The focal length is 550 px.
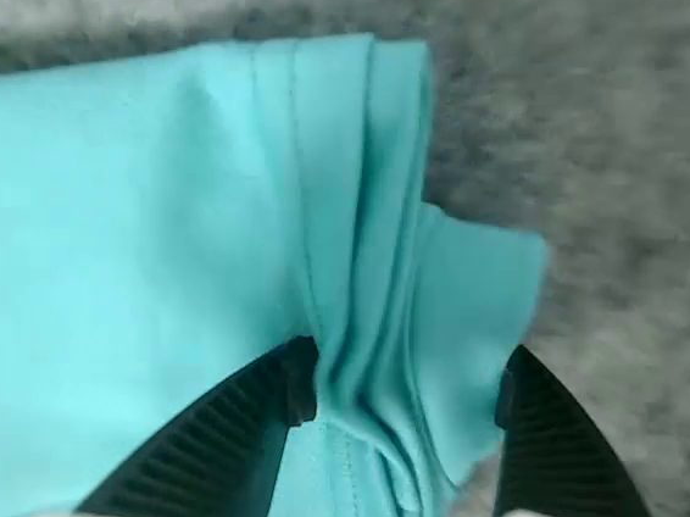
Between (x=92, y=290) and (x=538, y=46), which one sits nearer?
(x=538, y=46)

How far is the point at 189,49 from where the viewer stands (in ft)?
0.329

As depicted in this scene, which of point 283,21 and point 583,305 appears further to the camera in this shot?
point 583,305

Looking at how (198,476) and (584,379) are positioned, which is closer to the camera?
(198,476)

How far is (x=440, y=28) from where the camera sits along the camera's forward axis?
3.86 inches

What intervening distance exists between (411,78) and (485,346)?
0.191ft

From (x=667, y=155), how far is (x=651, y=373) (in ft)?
0.179

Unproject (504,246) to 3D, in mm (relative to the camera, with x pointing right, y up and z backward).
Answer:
(33, 2, -113)

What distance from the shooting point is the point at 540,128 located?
4.14 inches

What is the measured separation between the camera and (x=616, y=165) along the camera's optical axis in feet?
0.354

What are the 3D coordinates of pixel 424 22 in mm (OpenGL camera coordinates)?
(14, 42, -97)

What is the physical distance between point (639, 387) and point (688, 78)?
73 mm

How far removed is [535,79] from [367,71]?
0.031 metres

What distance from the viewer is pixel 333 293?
4.66 inches

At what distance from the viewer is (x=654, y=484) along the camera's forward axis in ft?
0.489

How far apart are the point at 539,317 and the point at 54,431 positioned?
124 millimetres

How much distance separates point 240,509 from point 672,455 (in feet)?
0.390

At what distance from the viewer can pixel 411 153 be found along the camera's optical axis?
10.3 centimetres

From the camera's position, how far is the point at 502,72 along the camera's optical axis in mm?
101

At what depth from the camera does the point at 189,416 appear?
0.100 meters

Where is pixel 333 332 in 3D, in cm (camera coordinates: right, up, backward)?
(-0.3, -1.6, -12.1)
